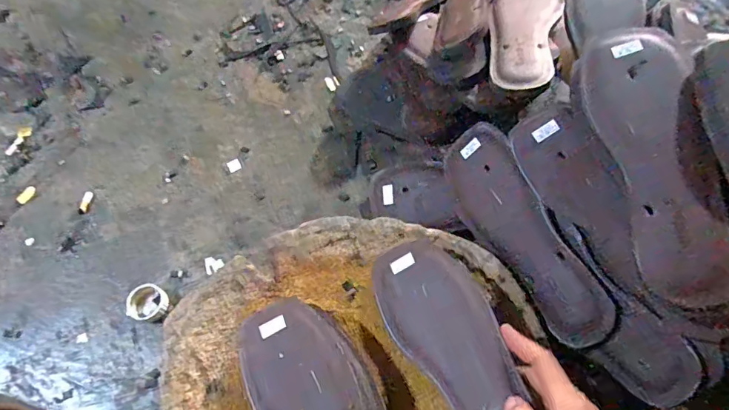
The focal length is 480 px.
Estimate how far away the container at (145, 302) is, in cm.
56.6
